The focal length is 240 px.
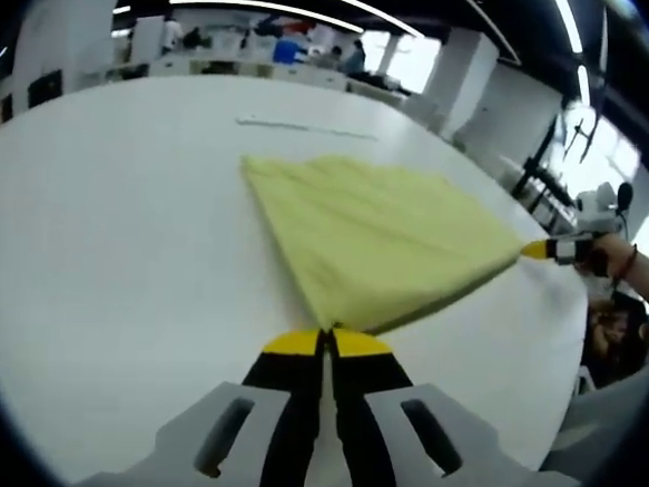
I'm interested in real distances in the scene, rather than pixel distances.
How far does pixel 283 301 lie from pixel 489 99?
5.186 metres

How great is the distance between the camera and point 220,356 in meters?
0.105

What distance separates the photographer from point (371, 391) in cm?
6.6

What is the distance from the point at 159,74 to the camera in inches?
48.11

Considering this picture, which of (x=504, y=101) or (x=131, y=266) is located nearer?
(x=131, y=266)

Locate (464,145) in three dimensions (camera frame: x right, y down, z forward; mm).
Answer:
(2044, -1389, 2783)

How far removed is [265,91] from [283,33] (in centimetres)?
594.1

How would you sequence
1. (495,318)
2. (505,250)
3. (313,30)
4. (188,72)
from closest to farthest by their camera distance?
(495,318) → (505,250) → (188,72) → (313,30)

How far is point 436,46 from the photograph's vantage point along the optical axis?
131.98 inches

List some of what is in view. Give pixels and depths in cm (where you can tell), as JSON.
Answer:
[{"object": "cloth", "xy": [376, 235], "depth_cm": 18.8}, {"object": "table", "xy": [104, 246]}]

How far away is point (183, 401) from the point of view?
0.080 m

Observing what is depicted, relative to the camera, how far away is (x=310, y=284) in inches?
5.59

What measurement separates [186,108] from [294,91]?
16.10 inches

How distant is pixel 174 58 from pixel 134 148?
6.541ft

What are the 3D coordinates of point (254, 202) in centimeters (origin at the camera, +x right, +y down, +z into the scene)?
(-6.1, -3.5, 19.8)

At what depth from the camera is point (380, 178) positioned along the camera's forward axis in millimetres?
278

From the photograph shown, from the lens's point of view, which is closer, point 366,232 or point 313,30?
point 366,232

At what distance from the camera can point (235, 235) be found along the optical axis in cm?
16.6
